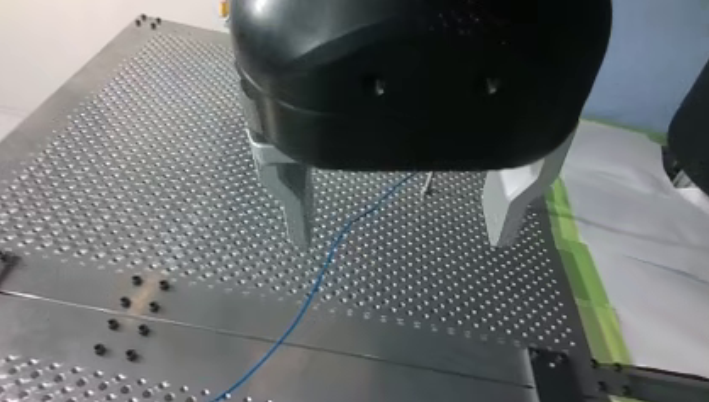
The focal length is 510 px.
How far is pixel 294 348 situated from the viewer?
53.8 cm

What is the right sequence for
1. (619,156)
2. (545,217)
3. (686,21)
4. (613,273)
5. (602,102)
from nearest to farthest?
(613,273), (545,217), (619,156), (602,102), (686,21)

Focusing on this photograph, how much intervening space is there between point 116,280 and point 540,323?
0.50 m

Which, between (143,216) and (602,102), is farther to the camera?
(602,102)

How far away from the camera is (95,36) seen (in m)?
1.59

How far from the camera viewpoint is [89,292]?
0.54 metres

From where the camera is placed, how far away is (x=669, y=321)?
681 mm

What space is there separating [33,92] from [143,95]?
1165 mm

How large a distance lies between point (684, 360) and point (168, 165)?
2.363 ft

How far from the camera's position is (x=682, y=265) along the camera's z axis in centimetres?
78.8

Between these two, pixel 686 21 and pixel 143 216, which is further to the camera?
pixel 686 21

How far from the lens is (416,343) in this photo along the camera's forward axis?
1.880ft

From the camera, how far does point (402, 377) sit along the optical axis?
21.10 inches

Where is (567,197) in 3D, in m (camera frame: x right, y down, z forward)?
(0.356, -0.006, 0.860)

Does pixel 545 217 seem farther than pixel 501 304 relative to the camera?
Yes

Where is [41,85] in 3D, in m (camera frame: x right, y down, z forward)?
(-1.026, -0.378, 1.719)

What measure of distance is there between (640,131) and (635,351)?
66.2 cm

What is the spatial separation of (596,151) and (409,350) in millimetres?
666

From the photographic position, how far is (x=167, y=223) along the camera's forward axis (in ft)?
2.11

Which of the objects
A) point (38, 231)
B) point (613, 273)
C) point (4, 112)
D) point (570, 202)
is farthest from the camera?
point (4, 112)

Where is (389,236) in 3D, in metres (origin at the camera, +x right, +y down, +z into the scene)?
(0.048, 0.049, 0.702)

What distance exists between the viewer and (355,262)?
652 millimetres

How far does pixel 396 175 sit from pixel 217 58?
1.434 ft
